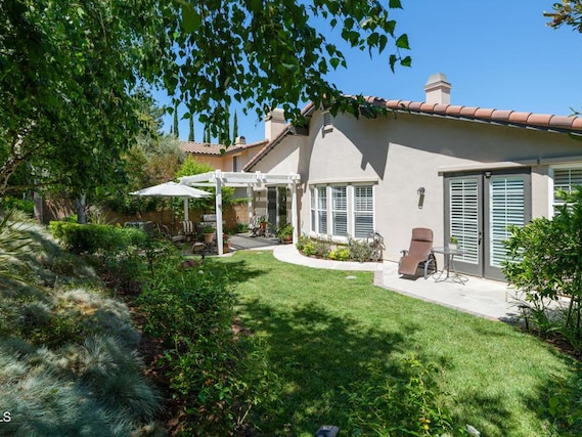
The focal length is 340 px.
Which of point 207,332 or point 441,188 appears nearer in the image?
point 207,332

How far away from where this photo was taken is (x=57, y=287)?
5.65 meters

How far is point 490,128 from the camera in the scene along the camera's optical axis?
8.95 meters

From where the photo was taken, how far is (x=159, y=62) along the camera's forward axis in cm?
378

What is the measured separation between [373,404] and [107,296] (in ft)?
17.5

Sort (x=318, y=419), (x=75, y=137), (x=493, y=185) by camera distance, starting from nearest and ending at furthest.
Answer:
(x=318, y=419) → (x=75, y=137) → (x=493, y=185)

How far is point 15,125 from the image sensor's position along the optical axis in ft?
13.3

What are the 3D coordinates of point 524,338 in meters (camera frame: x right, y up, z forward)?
(3.82, -1.96, 5.54)

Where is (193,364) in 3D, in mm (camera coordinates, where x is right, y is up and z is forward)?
(-966, -1455, 3403)

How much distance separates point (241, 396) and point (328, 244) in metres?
10.7

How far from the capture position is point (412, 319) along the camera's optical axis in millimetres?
6440

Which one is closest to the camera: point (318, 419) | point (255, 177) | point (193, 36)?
point (193, 36)

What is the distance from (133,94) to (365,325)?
22.5 feet

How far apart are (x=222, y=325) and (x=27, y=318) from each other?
7.80 feet

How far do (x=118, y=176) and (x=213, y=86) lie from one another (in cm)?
370

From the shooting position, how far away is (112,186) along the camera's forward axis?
229 inches

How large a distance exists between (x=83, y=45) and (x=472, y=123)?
359 inches

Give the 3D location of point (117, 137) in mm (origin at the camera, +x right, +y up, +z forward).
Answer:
(-2319, 1079, 4576)

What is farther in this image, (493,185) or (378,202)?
(378,202)

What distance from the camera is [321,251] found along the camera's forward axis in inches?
531

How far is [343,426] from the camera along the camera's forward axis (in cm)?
346

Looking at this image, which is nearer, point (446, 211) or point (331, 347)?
point (331, 347)

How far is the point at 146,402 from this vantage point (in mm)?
3251
